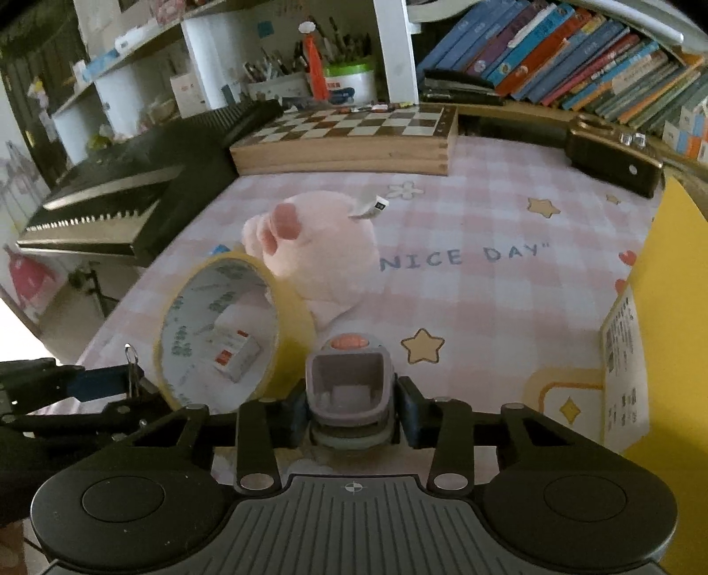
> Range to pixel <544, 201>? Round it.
Somewhere near 28 cm.
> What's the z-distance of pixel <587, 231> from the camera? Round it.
Somewhere near 24 cm.
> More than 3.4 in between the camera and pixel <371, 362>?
yes
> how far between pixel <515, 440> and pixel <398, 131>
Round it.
I get 34 cm.
